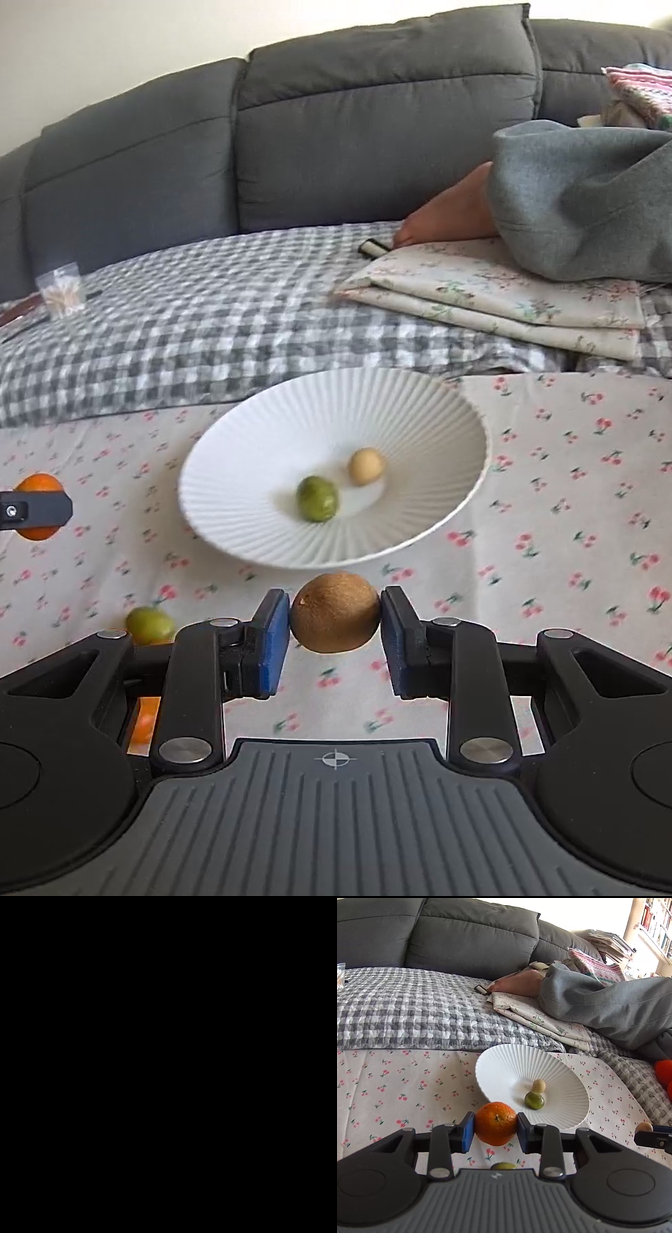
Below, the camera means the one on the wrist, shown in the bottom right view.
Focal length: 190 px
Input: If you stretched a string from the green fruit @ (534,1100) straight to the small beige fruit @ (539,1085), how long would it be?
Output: 47 millimeters.
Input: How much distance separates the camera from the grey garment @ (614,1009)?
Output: 542 millimeters.
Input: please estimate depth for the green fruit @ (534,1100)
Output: 317 millimeters.
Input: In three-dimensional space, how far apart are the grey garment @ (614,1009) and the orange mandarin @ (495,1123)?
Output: 597 millimeters.
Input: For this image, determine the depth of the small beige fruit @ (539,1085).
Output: 357 millimeters.
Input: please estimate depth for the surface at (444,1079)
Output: 327 millimeters.
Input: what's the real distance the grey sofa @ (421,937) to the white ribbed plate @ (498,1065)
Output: 746 millimeters.
